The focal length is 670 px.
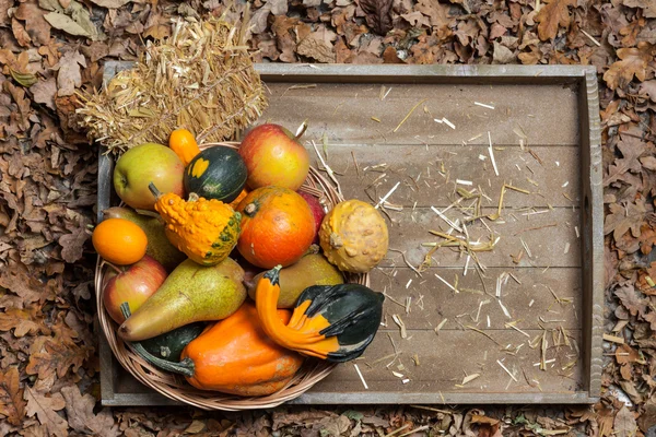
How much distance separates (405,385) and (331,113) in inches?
47.3

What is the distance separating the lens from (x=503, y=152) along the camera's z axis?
2.88 metres

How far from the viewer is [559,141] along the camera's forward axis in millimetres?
2881

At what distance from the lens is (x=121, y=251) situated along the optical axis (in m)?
2.26

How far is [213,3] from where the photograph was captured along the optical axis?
2957 millimetres

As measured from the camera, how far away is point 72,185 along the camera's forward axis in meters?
2.88

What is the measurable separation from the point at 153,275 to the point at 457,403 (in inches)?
55.4

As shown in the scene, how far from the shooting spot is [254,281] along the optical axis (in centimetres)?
231

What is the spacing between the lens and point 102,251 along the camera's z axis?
228 centimetres

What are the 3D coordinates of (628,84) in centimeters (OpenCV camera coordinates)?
(137, -61, 304)

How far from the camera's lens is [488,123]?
2.88 meters

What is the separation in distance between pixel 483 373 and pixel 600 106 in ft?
4.35

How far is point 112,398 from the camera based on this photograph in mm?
2736

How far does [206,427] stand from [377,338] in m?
0.84

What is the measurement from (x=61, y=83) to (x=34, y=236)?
665 millimetres

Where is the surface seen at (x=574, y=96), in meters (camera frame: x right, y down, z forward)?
(1.07, -0.53, 2.89)

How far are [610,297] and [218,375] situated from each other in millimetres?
1843

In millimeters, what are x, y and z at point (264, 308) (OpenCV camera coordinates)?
(-210, 296, 2191)
